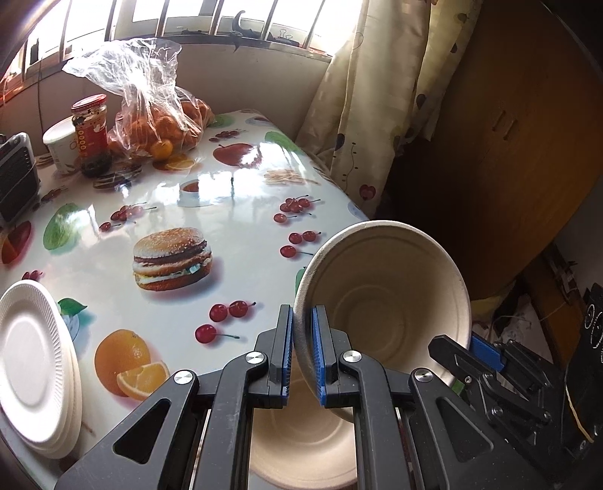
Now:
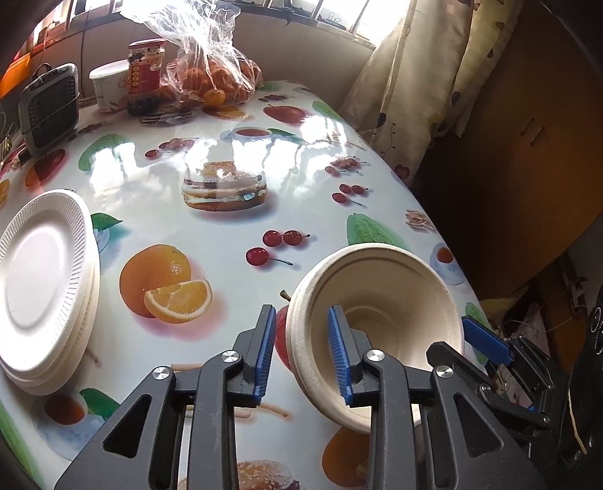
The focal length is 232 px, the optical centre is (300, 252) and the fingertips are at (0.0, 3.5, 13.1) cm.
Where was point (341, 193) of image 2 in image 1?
[290, 245]
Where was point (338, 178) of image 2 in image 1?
[288, 227]
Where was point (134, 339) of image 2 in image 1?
[116, 414]
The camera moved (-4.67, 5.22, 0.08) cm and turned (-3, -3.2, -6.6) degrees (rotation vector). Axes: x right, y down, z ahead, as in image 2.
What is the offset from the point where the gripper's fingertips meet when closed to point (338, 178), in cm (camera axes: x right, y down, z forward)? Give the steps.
Match in image 1: (288, 227)
Lens distortion: too large to triangulate
Depth by eye: about 30.9 cm
Right of the camera: about 5.4 cm
Down from the camera: about -10.3 cm
Offset = (right, down, depth) - fingertips = (5.4, -10.3, 30.9) - (0.0, 3.5, 13.1) = (5.4, -13.8, 17.8) cm
Is that point where the fingertips would close? no
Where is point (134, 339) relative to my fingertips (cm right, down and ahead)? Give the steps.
Match in image 1: (116, 414)
Lens distortion: too large to triangulate
Depth by eye: about 12.9 cm
Right of the camera: about -12.1 cm
Down from the camera: about 6.3 cm
Offset = (right, down, depth) - fingertips = (-12.1, 6.3, 12.9) - (0.0, 3.5, 13.1) = (-12.1, 2.8, -0.2) cm
Is that point where the fingertips would close? no
